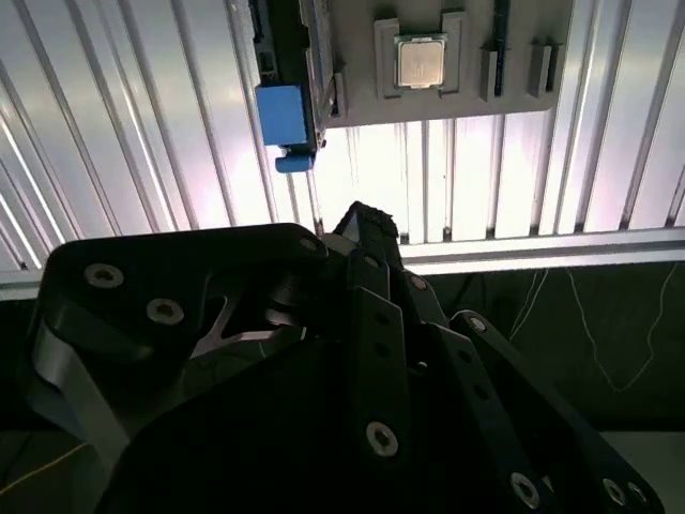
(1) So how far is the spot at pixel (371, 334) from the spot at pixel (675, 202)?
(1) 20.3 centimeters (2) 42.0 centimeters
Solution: (2) 42.0 centimeters
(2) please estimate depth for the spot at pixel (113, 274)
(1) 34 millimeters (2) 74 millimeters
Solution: (2) 74 millimeters
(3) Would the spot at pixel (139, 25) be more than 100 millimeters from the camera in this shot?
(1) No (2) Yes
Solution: (2) Yes
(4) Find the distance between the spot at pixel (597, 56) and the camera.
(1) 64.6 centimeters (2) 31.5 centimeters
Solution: (2) 31.5 centimeters
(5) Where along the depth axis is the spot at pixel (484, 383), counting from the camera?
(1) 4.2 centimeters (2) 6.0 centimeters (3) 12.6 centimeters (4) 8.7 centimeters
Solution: (4) 8.7 centimeters
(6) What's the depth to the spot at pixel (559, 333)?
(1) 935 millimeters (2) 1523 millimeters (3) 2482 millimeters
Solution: (2) 1523 millimeters
